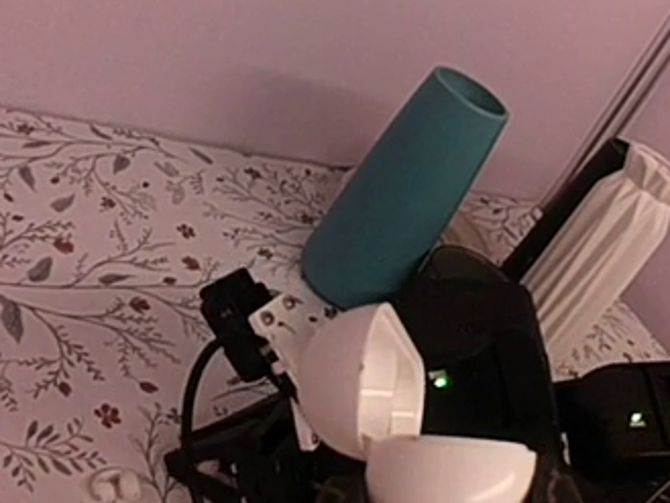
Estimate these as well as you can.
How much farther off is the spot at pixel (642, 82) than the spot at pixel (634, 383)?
24 inches

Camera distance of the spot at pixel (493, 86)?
33 inches

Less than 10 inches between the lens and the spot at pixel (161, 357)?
No

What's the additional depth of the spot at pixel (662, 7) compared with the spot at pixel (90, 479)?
19 inches

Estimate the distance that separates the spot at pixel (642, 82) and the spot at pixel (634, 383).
29 inches

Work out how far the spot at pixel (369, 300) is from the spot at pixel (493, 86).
15 inches

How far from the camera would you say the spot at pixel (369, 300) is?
23 inches

